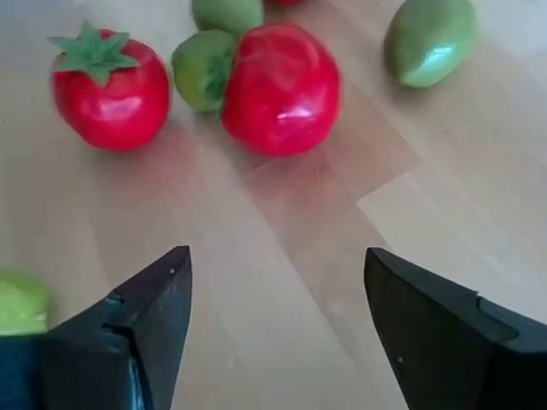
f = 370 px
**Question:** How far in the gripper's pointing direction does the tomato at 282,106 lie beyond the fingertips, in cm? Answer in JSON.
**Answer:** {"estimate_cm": 9.0}

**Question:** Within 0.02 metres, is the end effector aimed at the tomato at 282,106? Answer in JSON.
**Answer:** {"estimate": false}

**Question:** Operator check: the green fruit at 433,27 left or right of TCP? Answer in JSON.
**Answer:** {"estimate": "right"}

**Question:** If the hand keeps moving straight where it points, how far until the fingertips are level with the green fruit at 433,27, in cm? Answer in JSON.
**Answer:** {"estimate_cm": 13.0}

